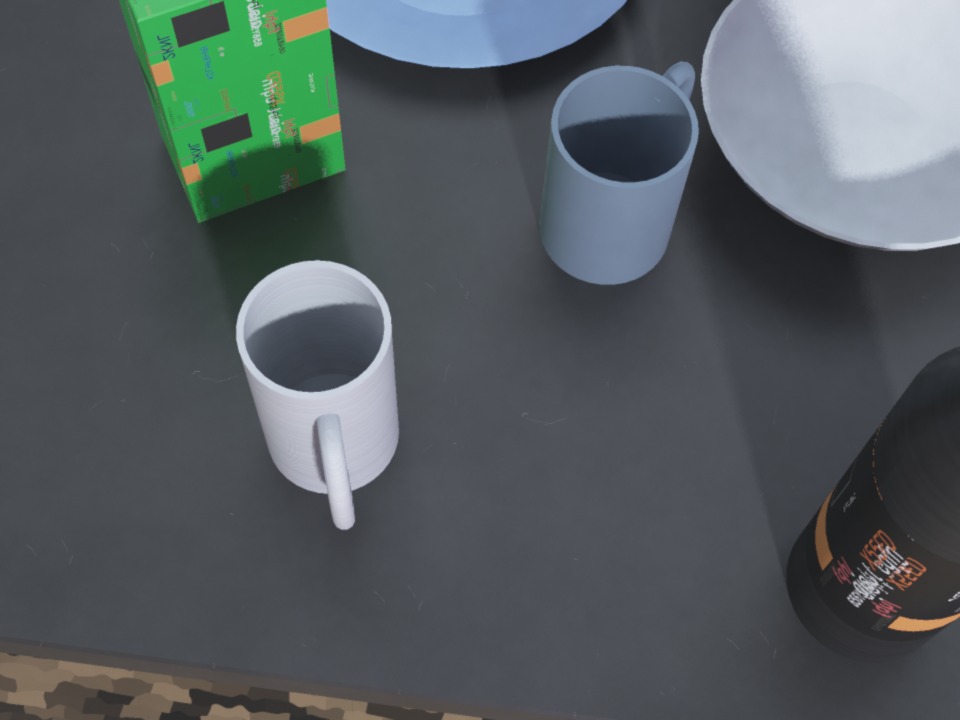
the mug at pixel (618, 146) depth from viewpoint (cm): 74.1
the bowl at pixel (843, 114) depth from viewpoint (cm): 78.5
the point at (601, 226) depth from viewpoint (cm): 68.7
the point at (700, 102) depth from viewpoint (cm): 79.1
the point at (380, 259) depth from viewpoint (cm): 74.2
